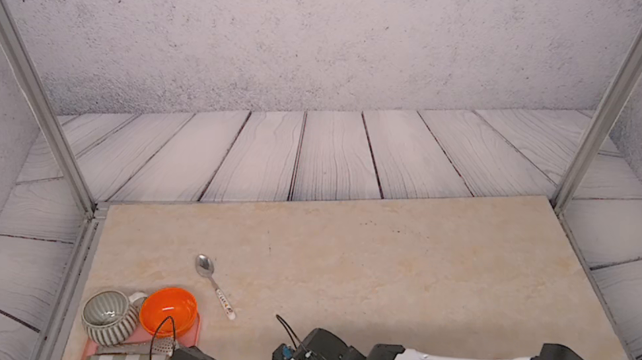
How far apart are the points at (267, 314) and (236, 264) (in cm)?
15.5
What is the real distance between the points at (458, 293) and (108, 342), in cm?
71.9
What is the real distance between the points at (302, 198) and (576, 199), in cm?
67.1
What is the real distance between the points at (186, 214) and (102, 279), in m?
0.257
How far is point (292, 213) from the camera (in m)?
1.221
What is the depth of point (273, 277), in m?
1.096
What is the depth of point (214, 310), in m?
1.036
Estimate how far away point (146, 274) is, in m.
1.108
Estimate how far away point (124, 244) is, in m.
1.162
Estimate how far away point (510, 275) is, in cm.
109.8
